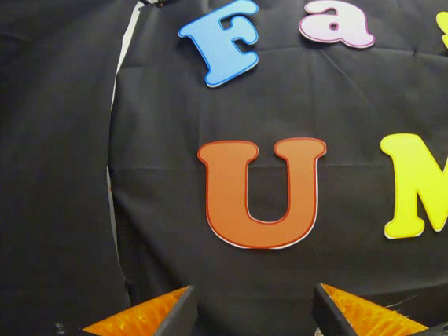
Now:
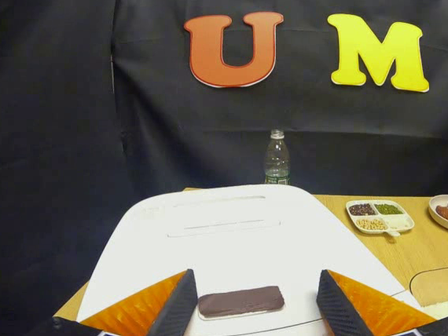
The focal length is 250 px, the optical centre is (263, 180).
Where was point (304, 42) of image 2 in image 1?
[352, 183]
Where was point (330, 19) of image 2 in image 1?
[383, 144]
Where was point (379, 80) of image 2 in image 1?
[438, 224]
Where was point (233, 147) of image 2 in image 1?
[263, 316]
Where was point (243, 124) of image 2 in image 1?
[276, 292]
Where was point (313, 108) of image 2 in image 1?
[361, 270]
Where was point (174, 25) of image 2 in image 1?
[186, 149]
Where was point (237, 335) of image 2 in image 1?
out of view
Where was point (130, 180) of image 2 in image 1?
hidden
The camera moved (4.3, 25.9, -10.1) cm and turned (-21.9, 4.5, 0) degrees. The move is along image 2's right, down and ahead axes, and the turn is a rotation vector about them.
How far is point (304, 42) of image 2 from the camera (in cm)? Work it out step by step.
Match in image 1: (352, 183)
Lens distortion: too large to triangulate
Depth by eye ~ 62.2 cm
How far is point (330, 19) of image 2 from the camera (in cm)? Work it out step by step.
Match in image 1: (383, 144)
Lens distortion: too large to triangulate
Depth by eye ~ 58.6 cm
